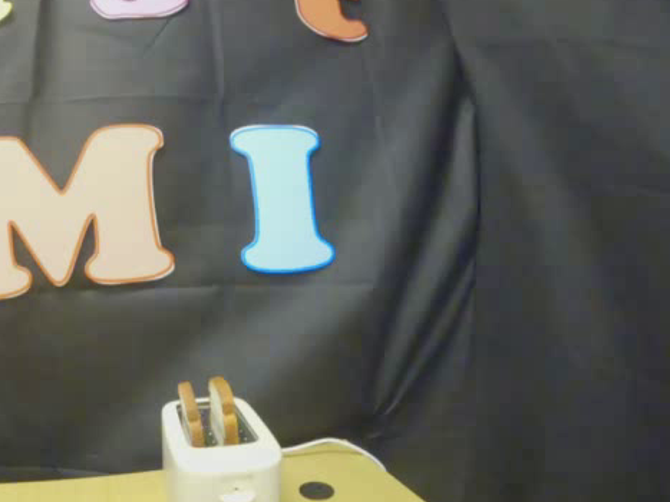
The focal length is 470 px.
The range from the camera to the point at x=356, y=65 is 950 millimetres.
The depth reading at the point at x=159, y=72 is 768 millimetres.
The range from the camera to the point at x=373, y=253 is 885 millimetres.
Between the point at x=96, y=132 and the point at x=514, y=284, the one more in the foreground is the point at x=96, y=132.
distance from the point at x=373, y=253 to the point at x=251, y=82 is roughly 432 millimetres
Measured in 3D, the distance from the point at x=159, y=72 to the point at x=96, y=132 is 185 millimetres.
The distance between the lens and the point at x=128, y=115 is 734 millimetres.
